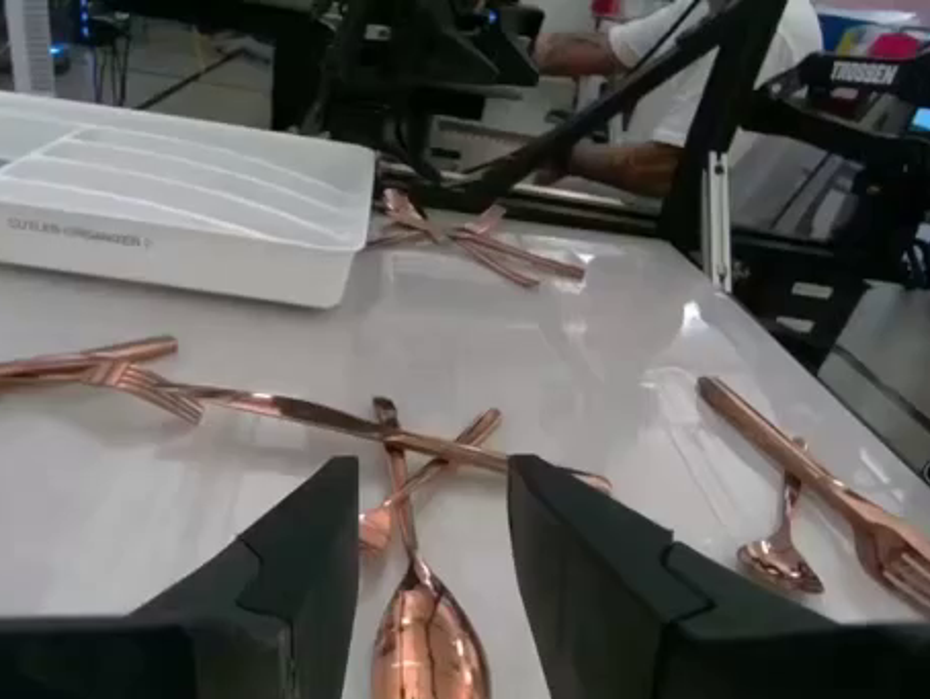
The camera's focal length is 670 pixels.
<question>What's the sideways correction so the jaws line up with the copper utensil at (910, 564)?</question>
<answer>Looks like 23.1 centimeters to the right.</answer>
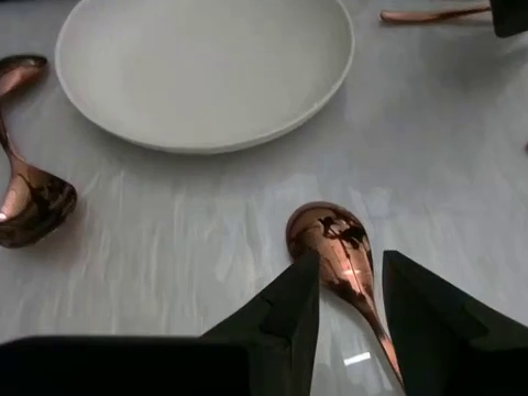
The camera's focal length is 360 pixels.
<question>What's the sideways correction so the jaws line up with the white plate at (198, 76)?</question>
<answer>Looks like 9.5 centimeters to the left.</answer>
